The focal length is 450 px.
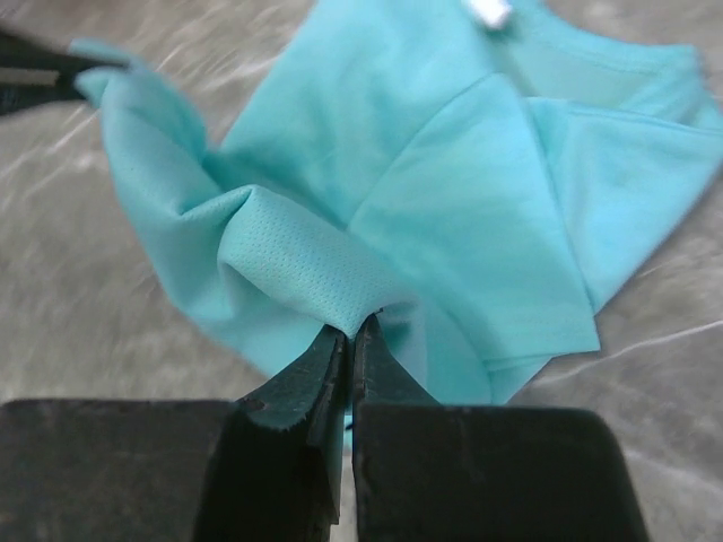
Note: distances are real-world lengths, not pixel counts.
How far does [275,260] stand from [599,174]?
16.1cm

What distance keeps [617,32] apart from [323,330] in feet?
0.664

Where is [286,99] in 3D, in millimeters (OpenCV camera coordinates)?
(-50, -101, 265)

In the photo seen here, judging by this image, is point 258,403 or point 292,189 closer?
point 258,403

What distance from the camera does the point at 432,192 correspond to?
24.0 centimetres

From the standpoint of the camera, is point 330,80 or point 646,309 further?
point 330,80

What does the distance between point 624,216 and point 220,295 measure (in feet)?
0.596

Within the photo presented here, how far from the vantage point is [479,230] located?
0.762 ft

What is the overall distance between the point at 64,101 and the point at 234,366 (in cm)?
18.8

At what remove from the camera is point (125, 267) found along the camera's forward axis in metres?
0.337

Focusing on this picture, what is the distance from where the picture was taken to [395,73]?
0.240 metres

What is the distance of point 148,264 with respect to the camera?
32.8 cm

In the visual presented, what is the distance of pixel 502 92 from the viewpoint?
22.4 cm

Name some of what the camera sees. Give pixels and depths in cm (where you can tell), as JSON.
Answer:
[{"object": "label", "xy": [489, 11]}, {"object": "shirt", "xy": [452, 192], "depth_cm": 23.7}]

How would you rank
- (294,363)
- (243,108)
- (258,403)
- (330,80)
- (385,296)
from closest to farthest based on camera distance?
(258,403) → (294,363) → (385,296) → (330,80) → (243,108)

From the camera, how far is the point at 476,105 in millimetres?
228

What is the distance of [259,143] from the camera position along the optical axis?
0.271 meters

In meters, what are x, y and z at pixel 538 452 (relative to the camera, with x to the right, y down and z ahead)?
(0.012, 0.013, 0.032)
